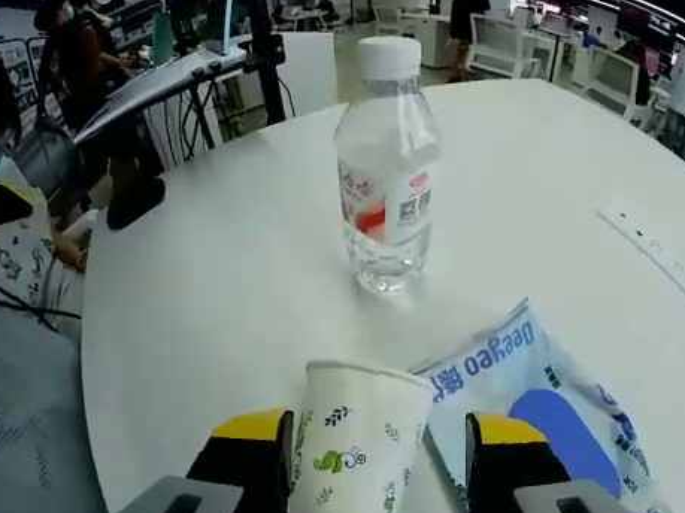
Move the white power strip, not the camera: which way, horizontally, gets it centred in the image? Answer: left
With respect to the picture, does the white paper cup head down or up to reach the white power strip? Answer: up
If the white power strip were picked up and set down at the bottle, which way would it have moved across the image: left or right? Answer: left
